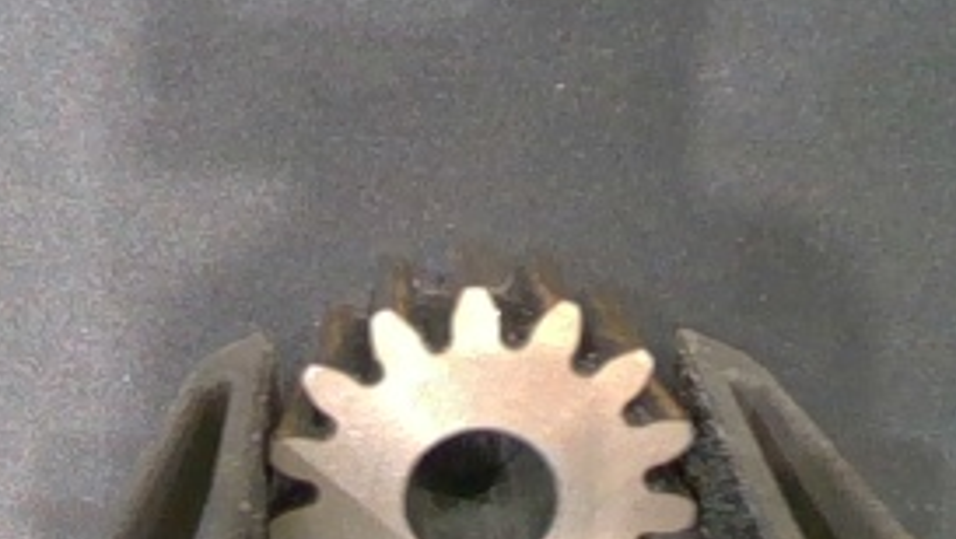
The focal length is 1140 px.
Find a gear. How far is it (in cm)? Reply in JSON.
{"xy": [478, 519], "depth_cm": 12.0}
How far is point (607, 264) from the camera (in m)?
0.125
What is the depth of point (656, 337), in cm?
12.8
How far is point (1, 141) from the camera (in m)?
0.124
